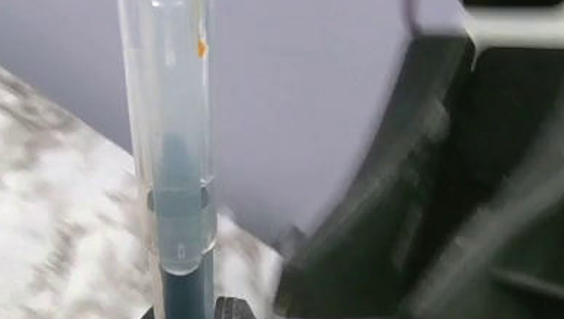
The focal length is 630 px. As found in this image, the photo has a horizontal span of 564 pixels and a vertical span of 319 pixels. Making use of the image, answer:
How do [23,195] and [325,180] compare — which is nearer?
[23,195]

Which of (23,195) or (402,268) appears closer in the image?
(402,268)

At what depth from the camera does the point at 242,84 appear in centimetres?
68.8

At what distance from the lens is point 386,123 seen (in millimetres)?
212

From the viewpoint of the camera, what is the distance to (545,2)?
23.1cm

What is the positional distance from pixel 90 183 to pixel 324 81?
0.860 ft

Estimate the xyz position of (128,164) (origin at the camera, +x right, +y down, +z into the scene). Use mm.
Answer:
(-166, 6, 671)

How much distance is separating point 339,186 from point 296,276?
0.568 meters

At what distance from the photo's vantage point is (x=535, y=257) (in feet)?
0.540

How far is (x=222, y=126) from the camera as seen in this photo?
71.2cm

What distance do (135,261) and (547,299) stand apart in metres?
0.450

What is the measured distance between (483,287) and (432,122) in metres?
0.076

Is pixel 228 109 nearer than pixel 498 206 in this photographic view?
No

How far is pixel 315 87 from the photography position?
0.681 m

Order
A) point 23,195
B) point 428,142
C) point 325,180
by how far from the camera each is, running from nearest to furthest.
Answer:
1. point 428,142
2. point 23,195
3. point 325,180

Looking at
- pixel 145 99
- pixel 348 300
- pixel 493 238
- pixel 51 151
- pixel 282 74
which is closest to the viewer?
pixel 145 99

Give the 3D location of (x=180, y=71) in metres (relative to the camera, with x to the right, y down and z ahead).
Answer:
(-0.012, -0.010, 0.075)

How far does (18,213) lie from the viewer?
0.518 m

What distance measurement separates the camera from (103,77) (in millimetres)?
699

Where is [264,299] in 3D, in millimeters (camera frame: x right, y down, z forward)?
(-18, 145, 642)

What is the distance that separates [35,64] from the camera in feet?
2.294

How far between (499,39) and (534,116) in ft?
0.106

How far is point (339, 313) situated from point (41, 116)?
1.740 feet
